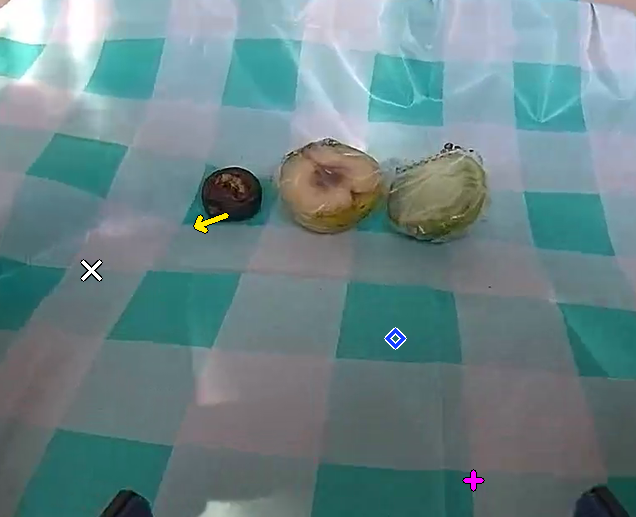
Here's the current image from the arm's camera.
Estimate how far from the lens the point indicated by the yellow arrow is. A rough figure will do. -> About 32 cm from the camera.
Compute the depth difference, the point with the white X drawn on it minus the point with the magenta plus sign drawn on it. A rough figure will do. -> Around 12 cm deeper.
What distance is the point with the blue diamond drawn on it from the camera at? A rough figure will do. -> Its depth is about 23 cm.
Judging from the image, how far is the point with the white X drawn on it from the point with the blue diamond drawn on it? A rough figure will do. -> ~18 cm
